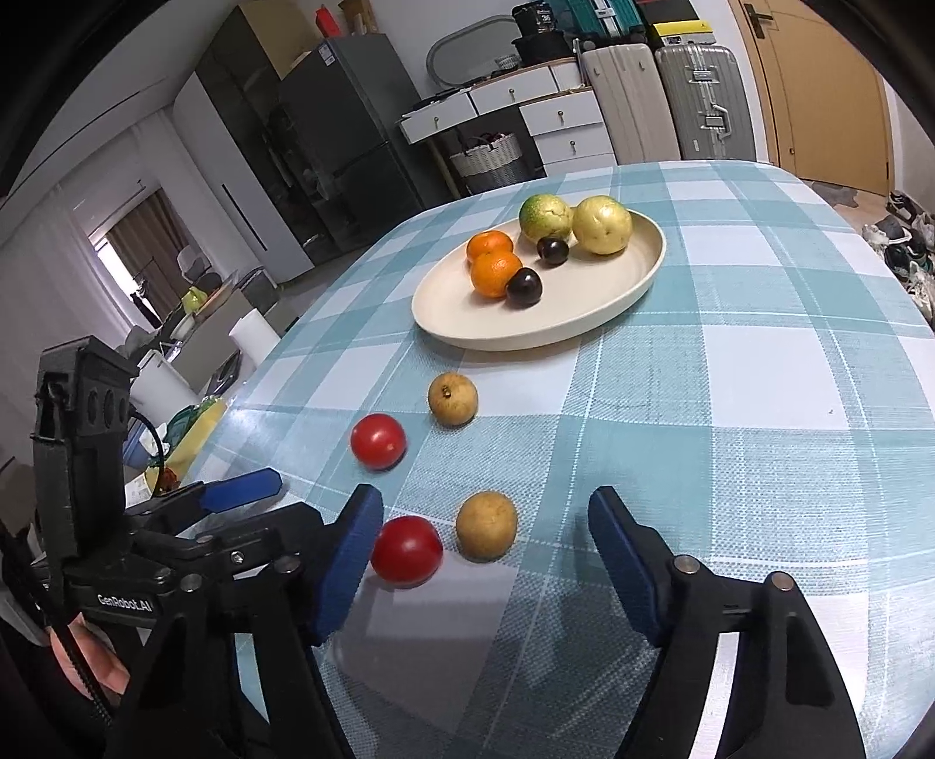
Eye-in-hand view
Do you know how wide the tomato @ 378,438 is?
0.031 m.

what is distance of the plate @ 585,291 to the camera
0.242 m.

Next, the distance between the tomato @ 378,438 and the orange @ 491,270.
0.150 m.

